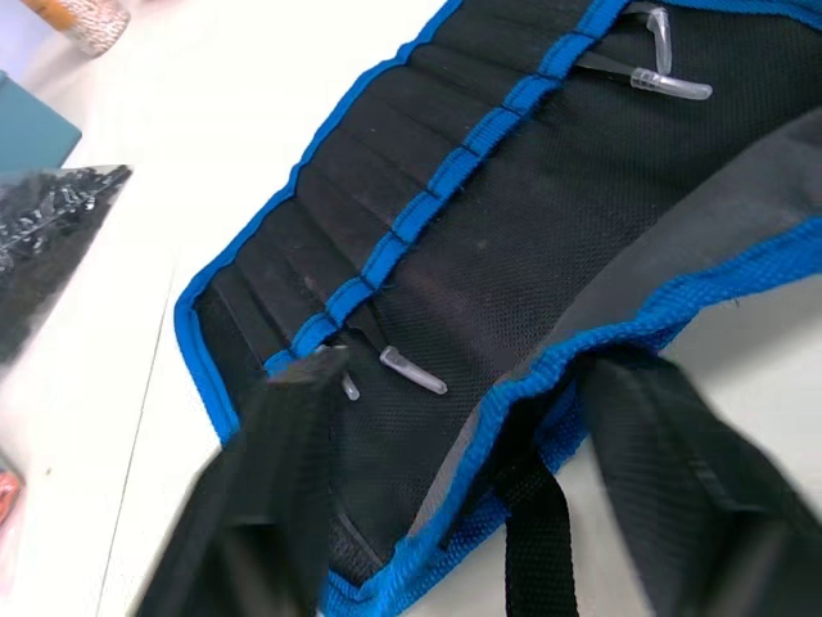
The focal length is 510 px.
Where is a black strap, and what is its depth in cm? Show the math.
Position in the image: (537, 545)
Endpoints: (508, 537), (569, 532)
Span in the image = √((569 − 508)² + (537 − 532)²) = 61 px
Real span ≈ 1.1 cm
Distance from the camera = focal length × real span ÷ span in the image = 510 × 1.1 ÷ 61 = 9.2 cm
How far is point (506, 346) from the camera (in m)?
0.134
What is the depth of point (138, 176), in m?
0.317
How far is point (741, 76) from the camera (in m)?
0.134
